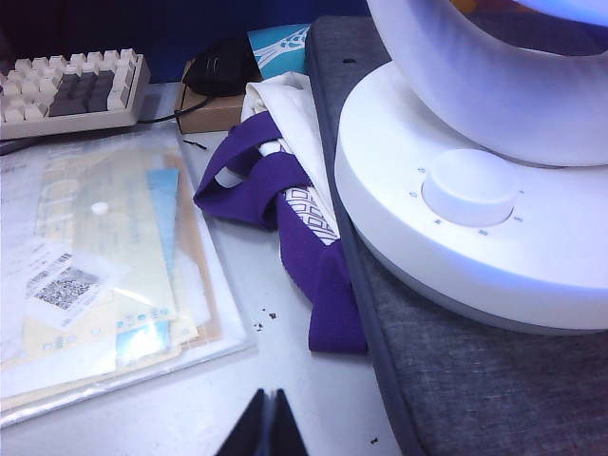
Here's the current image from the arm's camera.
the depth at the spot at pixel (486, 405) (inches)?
Roughly 6.8 inches from the viewpoint.
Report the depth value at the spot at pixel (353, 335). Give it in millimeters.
About 234 millimeters.
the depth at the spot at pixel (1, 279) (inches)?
Approximately 11.2 inches.
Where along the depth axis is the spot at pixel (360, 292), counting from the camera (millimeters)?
It's 222 millimeters away.
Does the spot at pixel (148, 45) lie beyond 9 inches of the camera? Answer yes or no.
Yes.
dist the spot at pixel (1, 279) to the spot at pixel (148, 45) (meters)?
I'd say 0.388 meters.
